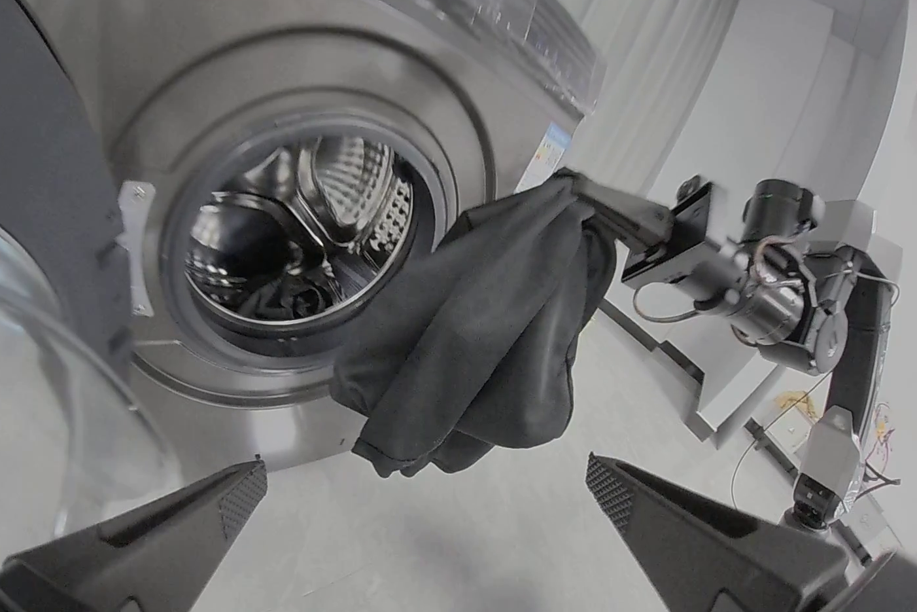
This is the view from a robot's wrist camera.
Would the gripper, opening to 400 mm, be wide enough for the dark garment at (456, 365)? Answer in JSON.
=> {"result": true}
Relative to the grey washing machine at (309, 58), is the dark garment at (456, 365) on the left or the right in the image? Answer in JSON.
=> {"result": "right"}
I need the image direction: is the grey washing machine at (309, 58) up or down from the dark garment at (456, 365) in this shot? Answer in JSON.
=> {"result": "up"}
